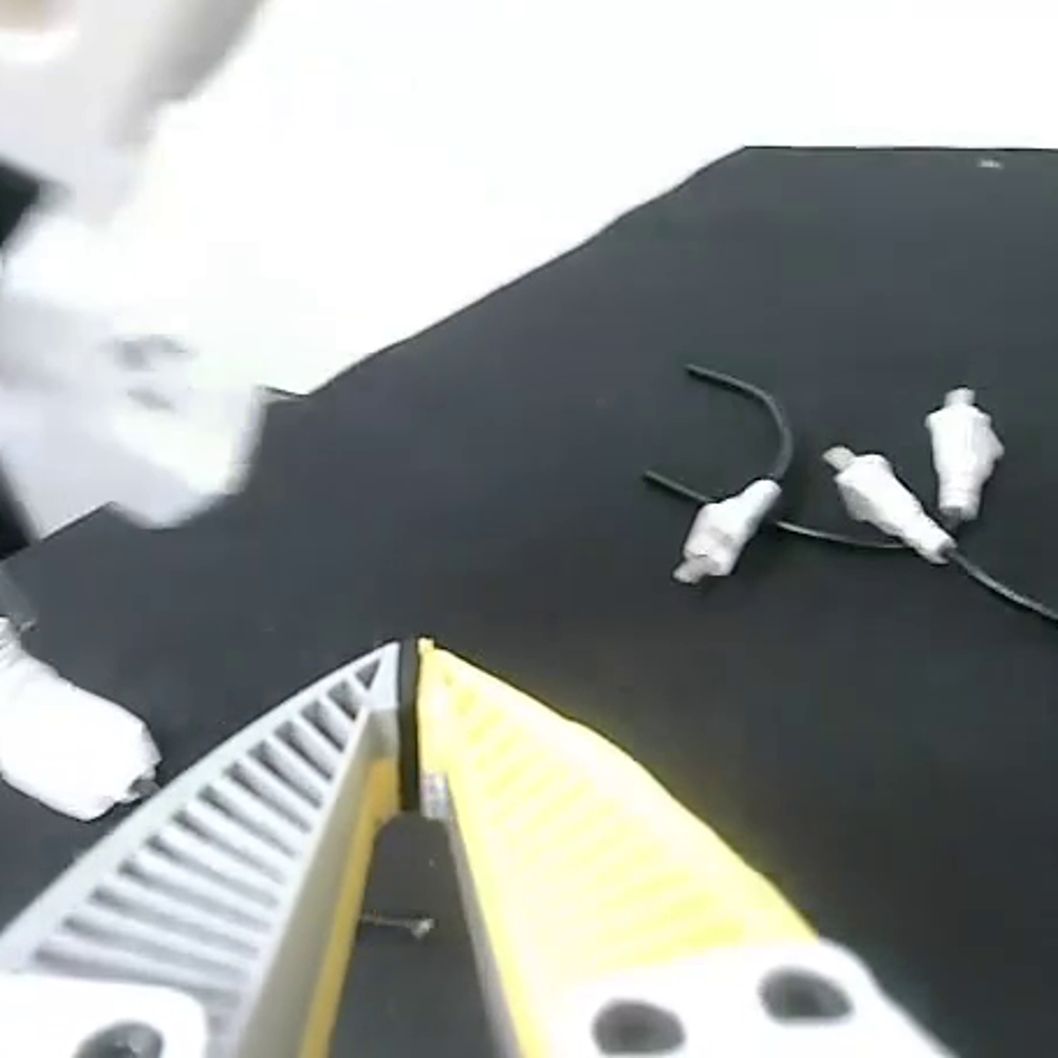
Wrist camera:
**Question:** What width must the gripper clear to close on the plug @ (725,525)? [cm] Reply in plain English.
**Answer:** The width across the plug @ (725,525) works out to 1.9 cm.

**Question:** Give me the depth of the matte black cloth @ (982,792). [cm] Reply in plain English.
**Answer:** The z-distance from the camera to the matte black cloth @ (982,792) is 25.6 cm.

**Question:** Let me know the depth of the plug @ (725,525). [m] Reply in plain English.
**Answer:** The range from the camera to the plug @ (725,525) is 0.343 m.

